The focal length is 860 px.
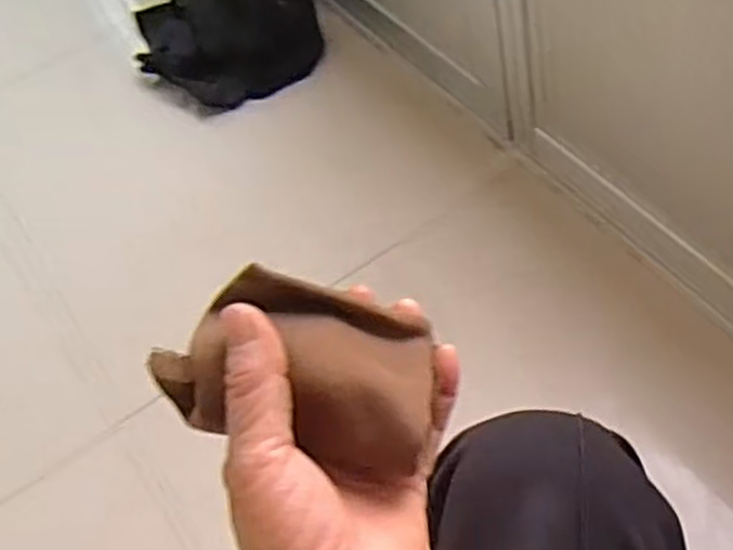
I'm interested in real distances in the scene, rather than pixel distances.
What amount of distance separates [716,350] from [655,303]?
104mm

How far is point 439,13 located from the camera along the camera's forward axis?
1.30 metres

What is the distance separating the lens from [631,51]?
92.8 centimetres

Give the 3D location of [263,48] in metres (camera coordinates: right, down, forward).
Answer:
(-0.156, -0.360, 1.472)

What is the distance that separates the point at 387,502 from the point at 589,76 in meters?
0.80

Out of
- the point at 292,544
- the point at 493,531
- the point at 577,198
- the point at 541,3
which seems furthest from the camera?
the point at 577,198

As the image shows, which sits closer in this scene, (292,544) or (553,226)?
(292,544)

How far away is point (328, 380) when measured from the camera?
345 mm

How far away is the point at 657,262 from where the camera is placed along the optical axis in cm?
107.0

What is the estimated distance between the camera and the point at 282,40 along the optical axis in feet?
4.82

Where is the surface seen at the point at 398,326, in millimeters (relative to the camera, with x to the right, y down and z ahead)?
(15, 23, 377)

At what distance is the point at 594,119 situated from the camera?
106.5 cm

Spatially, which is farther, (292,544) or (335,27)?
(335,27)

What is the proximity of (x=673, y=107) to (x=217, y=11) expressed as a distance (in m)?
0.85

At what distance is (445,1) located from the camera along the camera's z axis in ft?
4.09

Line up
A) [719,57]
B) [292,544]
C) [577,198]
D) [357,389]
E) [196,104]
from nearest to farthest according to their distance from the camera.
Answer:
[292,544] < [357,389] < [719,57] < [577,198] < [196,104]

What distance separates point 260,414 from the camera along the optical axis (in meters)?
0.33

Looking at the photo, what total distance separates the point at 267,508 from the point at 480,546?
0.15m

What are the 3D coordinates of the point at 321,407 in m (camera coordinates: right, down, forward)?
(-0.017, 0.052, 0.341)

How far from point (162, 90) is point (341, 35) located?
30.0 centimetres

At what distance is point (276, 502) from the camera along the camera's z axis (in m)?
0.31

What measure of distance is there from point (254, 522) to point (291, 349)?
0.07 meters

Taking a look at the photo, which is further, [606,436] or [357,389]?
[606,436]
